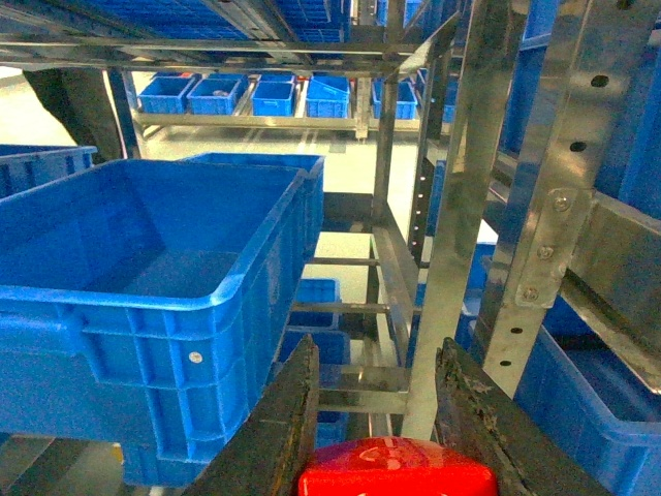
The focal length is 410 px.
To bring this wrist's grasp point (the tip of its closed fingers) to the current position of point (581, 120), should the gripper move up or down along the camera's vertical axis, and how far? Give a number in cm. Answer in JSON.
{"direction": "up", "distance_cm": 13.3}

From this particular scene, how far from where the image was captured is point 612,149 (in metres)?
0.367

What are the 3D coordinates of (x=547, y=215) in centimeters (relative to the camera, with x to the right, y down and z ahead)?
(18.8, -4.0, 36.4)

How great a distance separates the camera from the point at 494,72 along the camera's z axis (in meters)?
0.283

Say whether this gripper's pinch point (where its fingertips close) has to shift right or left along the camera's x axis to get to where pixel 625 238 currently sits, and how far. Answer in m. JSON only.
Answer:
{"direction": "right", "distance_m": 0.216}

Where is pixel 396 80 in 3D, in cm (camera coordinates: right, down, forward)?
(13.5, -39.7, 90.8)

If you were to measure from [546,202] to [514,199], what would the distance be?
1.39 inches

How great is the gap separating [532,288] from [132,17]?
0.598 m

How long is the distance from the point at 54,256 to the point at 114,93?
0.598m

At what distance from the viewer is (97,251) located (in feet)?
2.079

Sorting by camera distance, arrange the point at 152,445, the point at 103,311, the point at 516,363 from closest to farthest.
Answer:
the point at 103,311 → the point at 152,445 → the point at 516,363

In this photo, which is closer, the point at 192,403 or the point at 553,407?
the point at 192,403

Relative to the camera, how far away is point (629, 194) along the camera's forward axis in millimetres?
359

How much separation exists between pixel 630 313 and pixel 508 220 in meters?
0.130

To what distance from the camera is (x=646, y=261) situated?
0.300 metres

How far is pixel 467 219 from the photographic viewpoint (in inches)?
13.47

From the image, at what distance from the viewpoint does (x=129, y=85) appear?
1.000m

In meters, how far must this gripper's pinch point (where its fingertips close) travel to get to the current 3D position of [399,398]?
0.386

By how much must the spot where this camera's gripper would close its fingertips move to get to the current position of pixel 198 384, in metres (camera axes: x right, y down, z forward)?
(-0.111, 0.071, 0.212)

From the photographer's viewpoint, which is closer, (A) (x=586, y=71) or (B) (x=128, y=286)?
(A) (x=586, y=71)

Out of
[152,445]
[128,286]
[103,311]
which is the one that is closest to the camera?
[103,311]

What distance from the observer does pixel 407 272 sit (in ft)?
2.469

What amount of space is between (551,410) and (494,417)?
0.558 metres

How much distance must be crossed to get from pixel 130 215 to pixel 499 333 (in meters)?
0.600

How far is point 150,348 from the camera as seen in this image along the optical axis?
0.987 ft

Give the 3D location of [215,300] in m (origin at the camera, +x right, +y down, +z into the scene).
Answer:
(-0.082, 0.028, 0.286)

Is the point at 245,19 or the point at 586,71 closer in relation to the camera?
the point at 586,71
